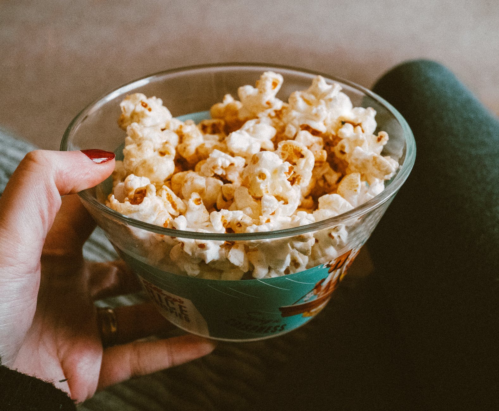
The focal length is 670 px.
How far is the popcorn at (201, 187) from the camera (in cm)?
27.1
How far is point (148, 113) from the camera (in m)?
0.302
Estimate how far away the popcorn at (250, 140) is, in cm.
28.3
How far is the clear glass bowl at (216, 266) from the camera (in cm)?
28.3
